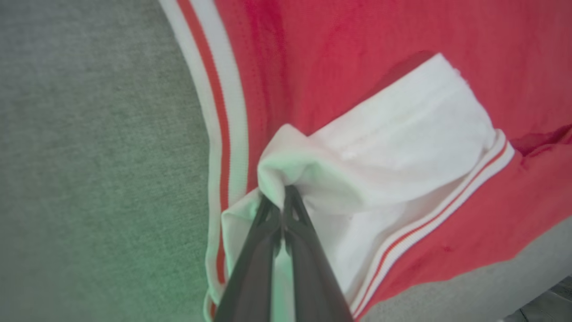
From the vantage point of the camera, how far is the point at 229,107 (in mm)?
84

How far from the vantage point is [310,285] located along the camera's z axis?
5.8 centimetres

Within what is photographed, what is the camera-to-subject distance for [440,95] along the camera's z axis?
10.1 centimetres

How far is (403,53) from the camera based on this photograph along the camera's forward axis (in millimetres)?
97

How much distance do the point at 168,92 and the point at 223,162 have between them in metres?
0.032

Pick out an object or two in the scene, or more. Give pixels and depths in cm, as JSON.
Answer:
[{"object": "white sleeve", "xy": [384, 148], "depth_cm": 9.8}]

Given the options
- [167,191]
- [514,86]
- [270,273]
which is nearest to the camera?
[270,273]

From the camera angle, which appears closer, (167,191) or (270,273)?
(270,273)

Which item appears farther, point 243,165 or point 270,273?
point 243,165

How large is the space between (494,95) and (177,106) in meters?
0.156

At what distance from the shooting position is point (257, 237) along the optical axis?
71 mm

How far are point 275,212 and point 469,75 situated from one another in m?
0.118

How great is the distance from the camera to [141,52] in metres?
0.073

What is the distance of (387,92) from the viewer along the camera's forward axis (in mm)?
96

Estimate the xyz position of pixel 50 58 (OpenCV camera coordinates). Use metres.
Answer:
(-0.077, -0.031, 0.067)

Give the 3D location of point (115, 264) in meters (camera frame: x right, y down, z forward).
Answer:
(-0.070, 0.046, 0.087)

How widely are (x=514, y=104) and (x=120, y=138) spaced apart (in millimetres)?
195

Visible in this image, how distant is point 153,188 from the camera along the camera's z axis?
3.30 inches
